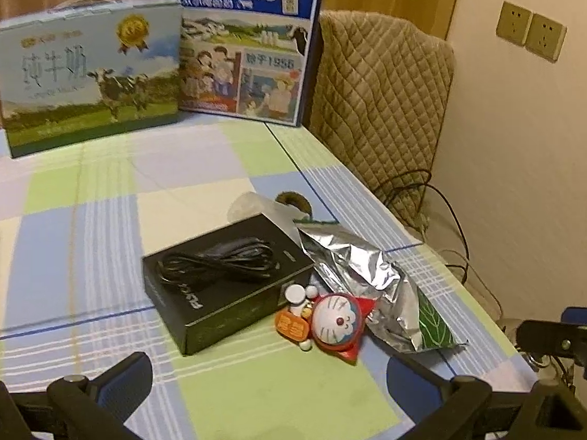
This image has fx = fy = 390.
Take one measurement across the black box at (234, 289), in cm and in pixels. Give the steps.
True span ~ 8.7 cm
Edge pixels: (208, 232), (250, 324)
Apparent span = sqrt((250 - 208)**2 + (324 - 232)**2) = 101 px
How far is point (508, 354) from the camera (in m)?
0.333
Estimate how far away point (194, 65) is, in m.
0.569
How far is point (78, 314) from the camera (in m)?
0.311
